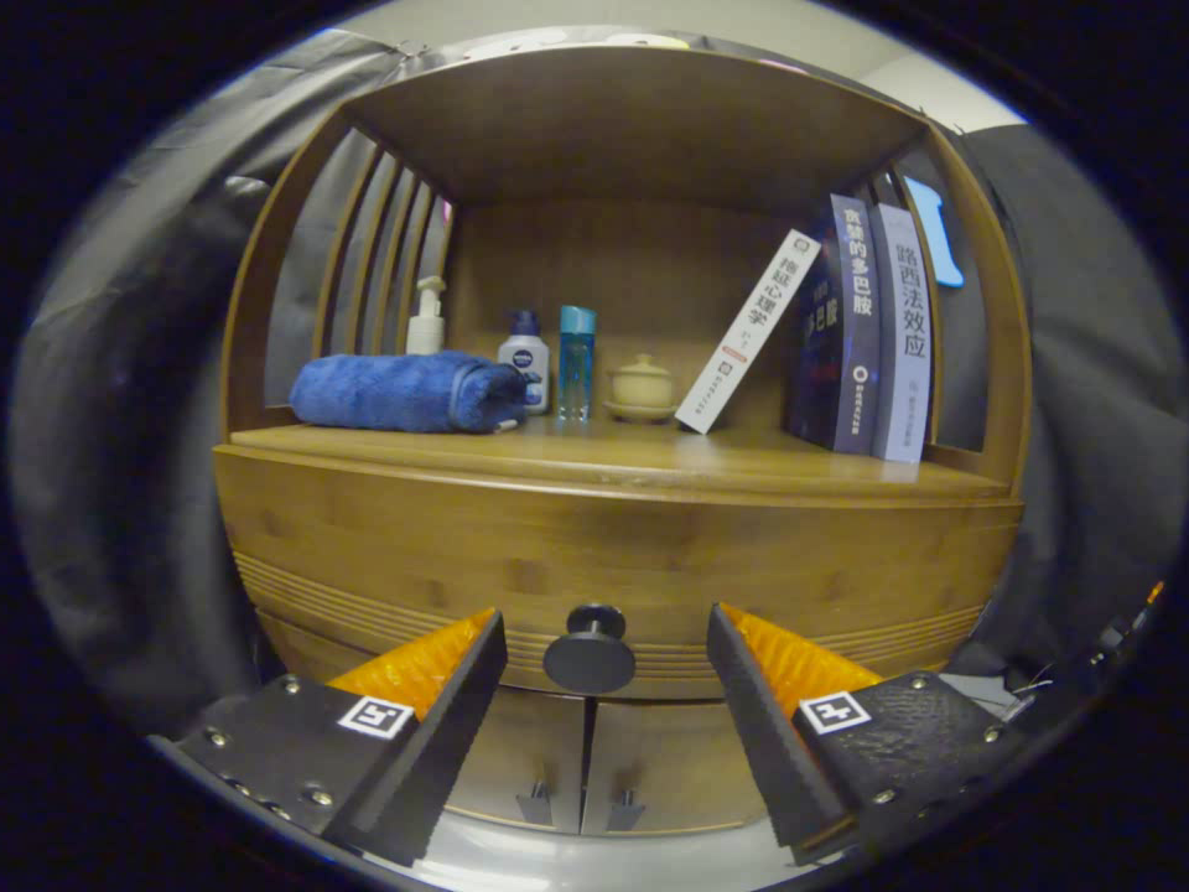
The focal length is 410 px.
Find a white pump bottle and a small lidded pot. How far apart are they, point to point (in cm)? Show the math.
White pump bottle: pixel (426, 320), depth ≈ 41.5 cm
Small lidded pot: pixel (643, 387), depth ≈ 40.8 cm
Gap in the image plane ≈ 27.1 cm
Depth gap = 41.5 - 40.8 = 0.7 cm
Straight-line distance = sqrt(gap in the image plane^2 + depth gap^2) = sqrt(27.1^2 + 0.7^2) = 27.1 cm
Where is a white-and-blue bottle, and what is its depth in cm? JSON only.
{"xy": [528, 359], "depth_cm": 44.4}
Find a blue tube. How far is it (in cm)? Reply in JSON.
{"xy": [576, 362], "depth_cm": 43.4}
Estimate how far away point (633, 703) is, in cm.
17.7
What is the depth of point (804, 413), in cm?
37.8
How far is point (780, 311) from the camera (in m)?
0.314
